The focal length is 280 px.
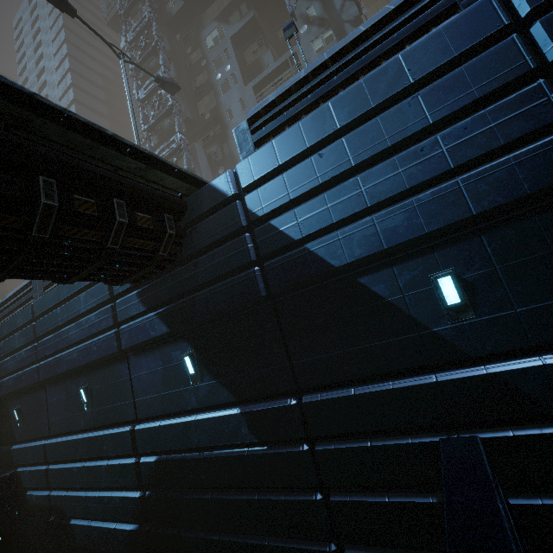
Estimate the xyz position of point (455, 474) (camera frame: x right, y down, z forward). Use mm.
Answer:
(2372, 2624, 3658)

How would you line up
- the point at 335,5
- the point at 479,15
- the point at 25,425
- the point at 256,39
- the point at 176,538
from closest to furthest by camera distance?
the point at 479,15, the point at 176,538, the point at 25,425, the point at 335,5, the point at 256,39

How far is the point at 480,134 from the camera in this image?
15.4 feet

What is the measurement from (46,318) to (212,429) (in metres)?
9.74

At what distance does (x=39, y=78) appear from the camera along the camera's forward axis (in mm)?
48875

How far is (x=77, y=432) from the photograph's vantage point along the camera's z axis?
11.0 metres

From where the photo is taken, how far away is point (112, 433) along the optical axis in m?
9.16

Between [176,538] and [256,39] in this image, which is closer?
[176,538]

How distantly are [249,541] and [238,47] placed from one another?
120 ft

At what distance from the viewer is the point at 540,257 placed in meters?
4.39

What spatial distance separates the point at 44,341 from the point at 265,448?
439 inches

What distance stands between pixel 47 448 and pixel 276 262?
12.6 metres

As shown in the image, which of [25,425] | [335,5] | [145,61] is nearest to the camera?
[25,425]

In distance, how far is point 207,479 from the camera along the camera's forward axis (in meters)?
7.11

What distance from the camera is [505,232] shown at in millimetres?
4621

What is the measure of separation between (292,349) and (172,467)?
5109 mm

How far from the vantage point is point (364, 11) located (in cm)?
2073

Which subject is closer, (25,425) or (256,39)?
(25,425)

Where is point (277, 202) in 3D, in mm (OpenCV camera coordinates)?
(31, -1756, 6570)

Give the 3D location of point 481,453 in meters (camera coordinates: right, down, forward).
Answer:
(2.94, 2.53, 3.96)

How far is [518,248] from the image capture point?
4.53 metres

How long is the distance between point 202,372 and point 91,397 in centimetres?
576
